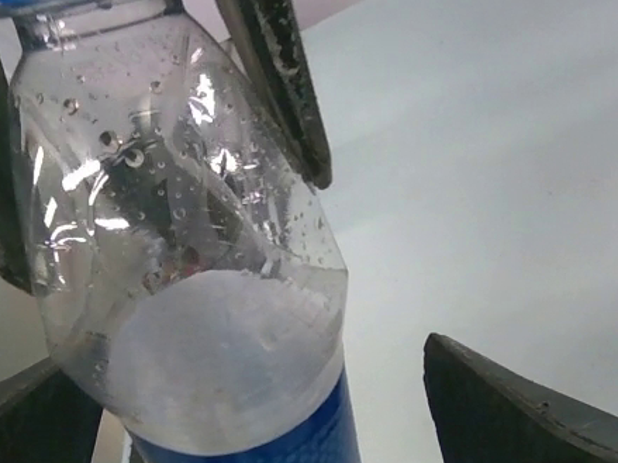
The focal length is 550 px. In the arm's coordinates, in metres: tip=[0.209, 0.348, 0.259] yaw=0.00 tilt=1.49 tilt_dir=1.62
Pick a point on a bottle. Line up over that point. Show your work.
Bottle: at (189, 277)
Spot straight below the gripper: (265, 344)
Offset right in the picture ≈ 0.020 m, ignoring height (the point only appears left of the landing spot because of the viewpoint)
Offset up in the picture ≈ -0.021 m, ignoring height (the point only appears above the landing spot because of the viewpoint)
Picture right, in the arm's axes = (cos(yaw), sin(yaw)) = (cos(0.00), sin(0.00)) = (1.000, 0.000)
Picture up, in the arm's axes = (-sin(yaw), cos(yaw)) = (0.000, 1.000)
Move = offset right * picture right + offset up * picture up = 0.020 * (1.000, 0.000) + (-0.021) * (0.000, 1.000) = (0.020, -0.021) m
New position = tip + move = (0.209, 0.348) + (0.020, -0.021) = (0.229, 0.327) m
Distance to move = sqrt(0.020^2 + (-0.021)^2) = 0.029 m
Lined up before moving (within 0.02 m)? 0.029 >= 0.02, so no
